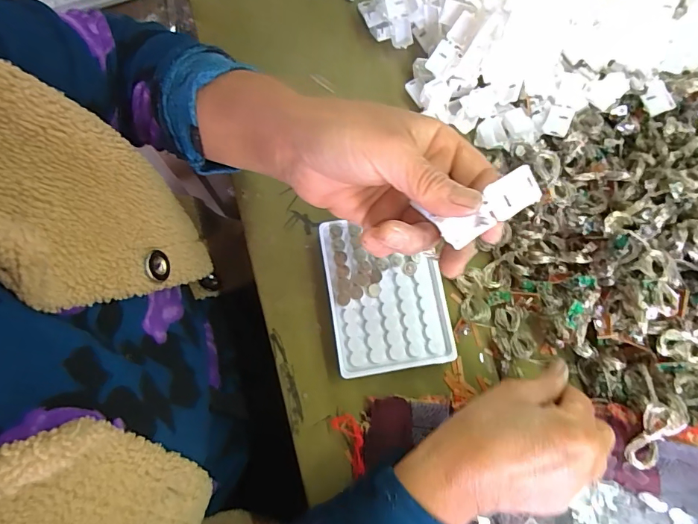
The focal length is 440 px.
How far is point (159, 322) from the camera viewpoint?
1.158 ft

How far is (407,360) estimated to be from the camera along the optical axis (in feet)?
1.141

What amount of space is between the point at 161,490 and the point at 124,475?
3.5 centimetres

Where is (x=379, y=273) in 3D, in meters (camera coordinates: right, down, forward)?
(0.026, 0.010, 0.360)

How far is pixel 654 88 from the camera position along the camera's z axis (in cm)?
37.7

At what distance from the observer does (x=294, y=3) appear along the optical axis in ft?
1.523

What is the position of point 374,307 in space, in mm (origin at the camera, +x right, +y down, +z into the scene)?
(21, 37, 358)

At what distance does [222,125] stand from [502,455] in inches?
10.71

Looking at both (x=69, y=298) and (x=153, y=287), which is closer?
(x=69, y=298)

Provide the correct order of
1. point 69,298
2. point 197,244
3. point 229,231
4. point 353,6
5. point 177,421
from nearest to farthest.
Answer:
point 69,298 → point 177,421 → point 197,244 → point 353,6 → point 229,231

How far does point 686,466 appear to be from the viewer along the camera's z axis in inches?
12.32

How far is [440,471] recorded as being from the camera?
0.266 meters

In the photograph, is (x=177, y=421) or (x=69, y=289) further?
(x=177, y=421)

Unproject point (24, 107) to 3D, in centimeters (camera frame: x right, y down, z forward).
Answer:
(-17.4, -8.2, 23.3)

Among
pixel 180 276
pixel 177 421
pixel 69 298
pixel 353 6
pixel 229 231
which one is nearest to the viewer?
pixel 69 298

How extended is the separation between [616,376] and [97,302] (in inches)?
15.20

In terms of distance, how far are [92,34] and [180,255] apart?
0.170 meters

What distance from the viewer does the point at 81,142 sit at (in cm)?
26.6

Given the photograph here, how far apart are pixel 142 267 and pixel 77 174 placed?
0.073 m

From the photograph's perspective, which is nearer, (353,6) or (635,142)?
(635,142)

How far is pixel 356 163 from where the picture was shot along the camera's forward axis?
22.8 centimetres

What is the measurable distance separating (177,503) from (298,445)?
0.096 meters

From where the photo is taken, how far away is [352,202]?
26.5 cm
